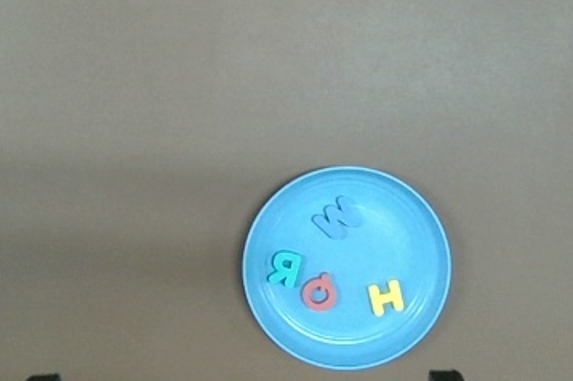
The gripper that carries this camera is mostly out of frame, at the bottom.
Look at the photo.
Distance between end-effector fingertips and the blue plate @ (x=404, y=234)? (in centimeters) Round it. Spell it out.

Forty-five centimetres.

